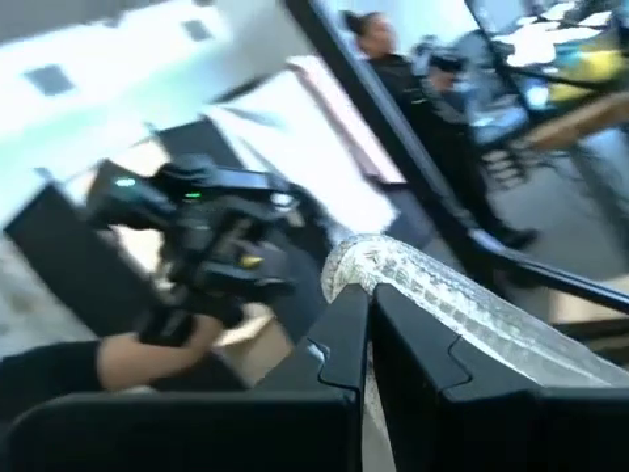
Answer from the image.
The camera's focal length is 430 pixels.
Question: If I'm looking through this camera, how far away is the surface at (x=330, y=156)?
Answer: 3483 mm

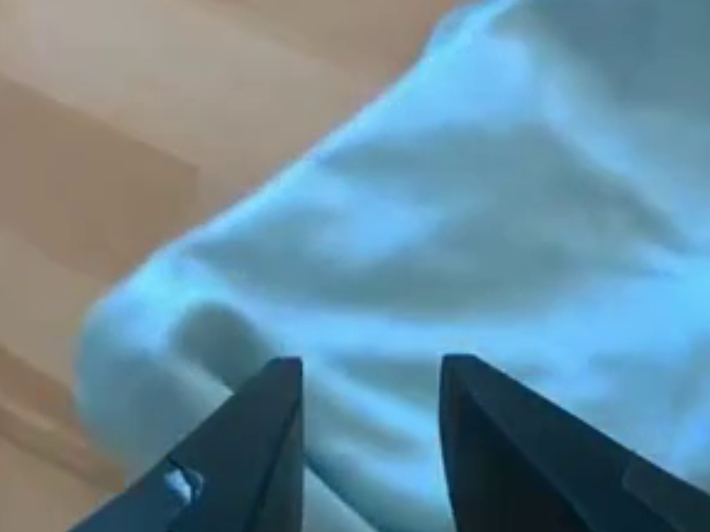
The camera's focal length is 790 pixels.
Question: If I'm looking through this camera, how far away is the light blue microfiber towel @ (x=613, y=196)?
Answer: 205 mm

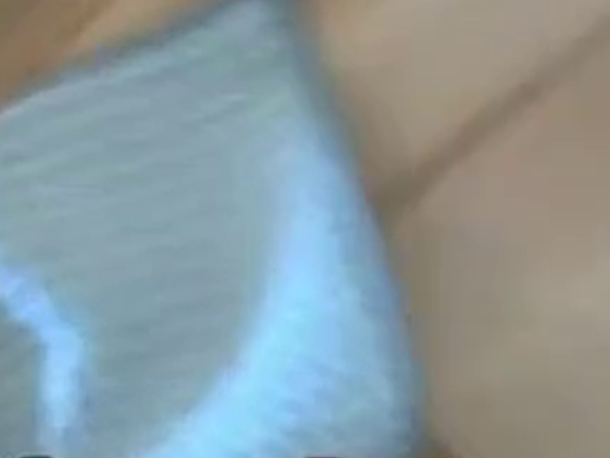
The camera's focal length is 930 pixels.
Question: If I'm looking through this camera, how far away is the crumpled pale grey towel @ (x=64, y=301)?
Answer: 212 mm

